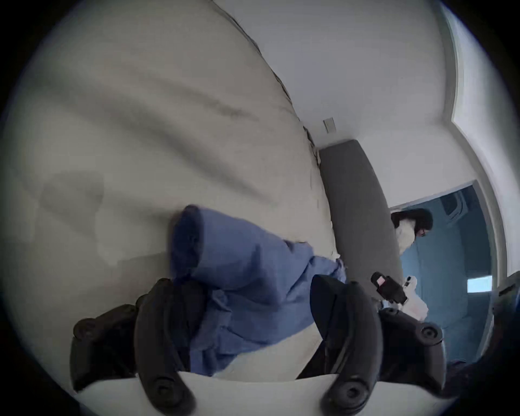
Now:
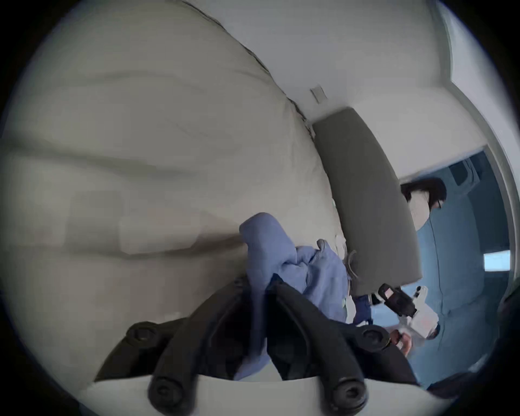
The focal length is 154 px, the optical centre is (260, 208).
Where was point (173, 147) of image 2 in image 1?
[266, 187]
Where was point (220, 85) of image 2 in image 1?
[273, 132]
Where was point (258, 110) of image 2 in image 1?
[290, 150]
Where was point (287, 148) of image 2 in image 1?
[305, 179]
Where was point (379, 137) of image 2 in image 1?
[377, 169]
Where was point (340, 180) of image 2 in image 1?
[338, 204]
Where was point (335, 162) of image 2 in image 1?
[336, 188]
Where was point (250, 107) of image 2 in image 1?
[286, 148]
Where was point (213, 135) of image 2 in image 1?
[277, 177]
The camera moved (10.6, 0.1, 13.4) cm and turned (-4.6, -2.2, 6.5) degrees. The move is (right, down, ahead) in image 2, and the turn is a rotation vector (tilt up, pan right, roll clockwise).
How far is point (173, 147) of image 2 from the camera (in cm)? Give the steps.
In image 1: (266, 187)
Lens distortion: too large to triangulate
Estimated depth ≈ 13.4 cm
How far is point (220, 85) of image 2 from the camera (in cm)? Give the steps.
In image 1: (273, 132)
Lens distortion: too large to triangulate
Estimated depth ≈ 24.0 cm
